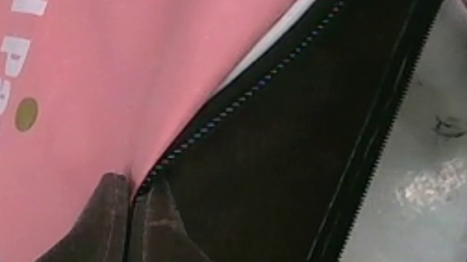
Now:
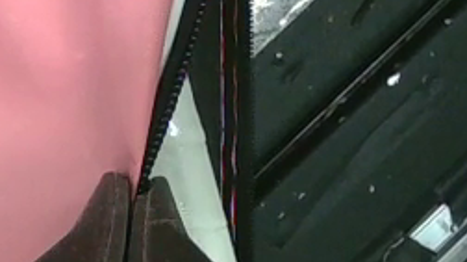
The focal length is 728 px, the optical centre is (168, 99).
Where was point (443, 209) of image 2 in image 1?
out of view
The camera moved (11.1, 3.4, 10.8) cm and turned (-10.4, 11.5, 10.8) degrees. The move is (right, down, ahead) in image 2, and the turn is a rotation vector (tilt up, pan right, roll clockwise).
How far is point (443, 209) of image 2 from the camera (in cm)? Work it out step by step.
In image 1: out of view, so can't triangulate
Depth ≈ 24.7 cm
